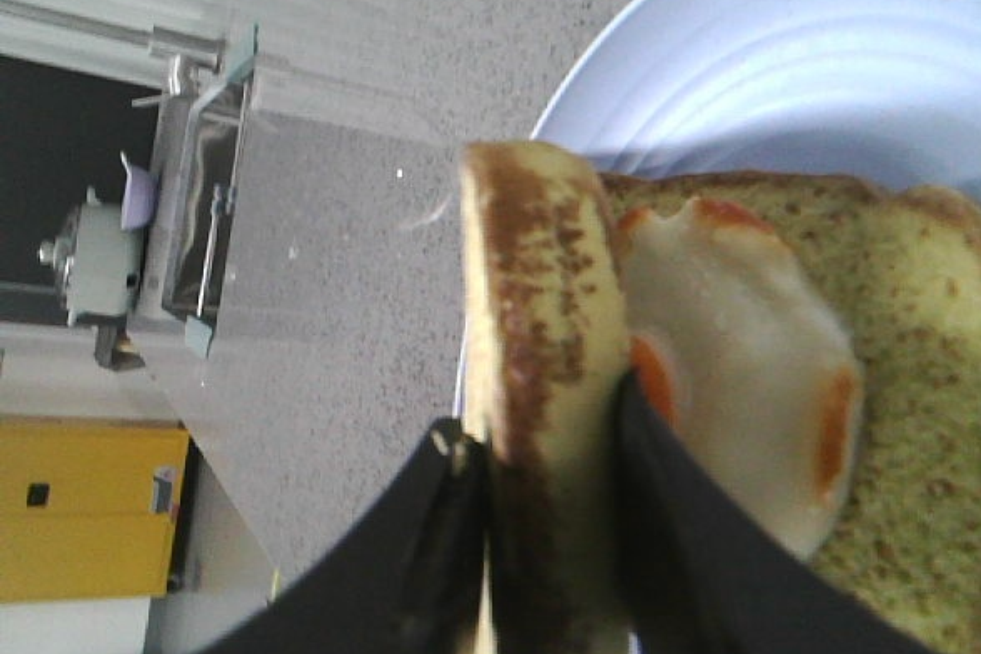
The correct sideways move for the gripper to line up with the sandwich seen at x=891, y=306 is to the right.
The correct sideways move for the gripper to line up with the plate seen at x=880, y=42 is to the right.
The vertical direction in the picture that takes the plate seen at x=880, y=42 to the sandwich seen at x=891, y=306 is down.
